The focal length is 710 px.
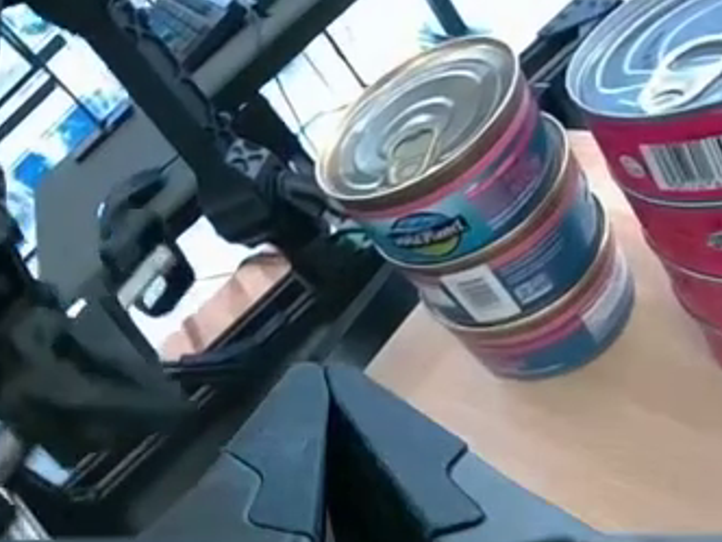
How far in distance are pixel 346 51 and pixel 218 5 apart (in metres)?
1.907

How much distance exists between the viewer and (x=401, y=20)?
2919 millimetres

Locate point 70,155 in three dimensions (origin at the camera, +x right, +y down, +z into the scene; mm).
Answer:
(-602, -239, 1394)

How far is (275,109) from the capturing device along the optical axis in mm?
978

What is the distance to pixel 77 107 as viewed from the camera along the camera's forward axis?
113.71 inches

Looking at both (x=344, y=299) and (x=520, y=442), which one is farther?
(x=344, y=299)

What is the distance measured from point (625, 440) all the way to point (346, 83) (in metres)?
2.753

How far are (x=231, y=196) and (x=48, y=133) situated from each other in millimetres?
2621

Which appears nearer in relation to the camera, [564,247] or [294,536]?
[294,536]

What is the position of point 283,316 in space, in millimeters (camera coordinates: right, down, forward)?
(-79, 45, 701)

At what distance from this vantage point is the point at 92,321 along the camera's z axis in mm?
307

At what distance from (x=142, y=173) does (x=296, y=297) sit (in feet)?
1.444

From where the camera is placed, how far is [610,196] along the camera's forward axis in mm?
382

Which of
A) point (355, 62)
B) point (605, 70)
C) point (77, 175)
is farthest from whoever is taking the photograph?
point (355, 62)

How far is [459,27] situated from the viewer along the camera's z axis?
2840 mm

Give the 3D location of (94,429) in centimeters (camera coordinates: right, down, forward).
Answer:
(-11.7, 7.0, 29.7)

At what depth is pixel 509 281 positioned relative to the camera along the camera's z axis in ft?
0.986

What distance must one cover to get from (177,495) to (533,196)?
0.488 m

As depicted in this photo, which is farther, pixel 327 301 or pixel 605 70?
pixel 327 301

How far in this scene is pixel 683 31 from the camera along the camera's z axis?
0.817 ft

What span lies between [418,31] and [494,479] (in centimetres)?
306.6

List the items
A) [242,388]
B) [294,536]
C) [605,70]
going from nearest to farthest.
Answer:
[294,536]
[605,70]
[242,388]

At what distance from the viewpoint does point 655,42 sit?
10.01 inches
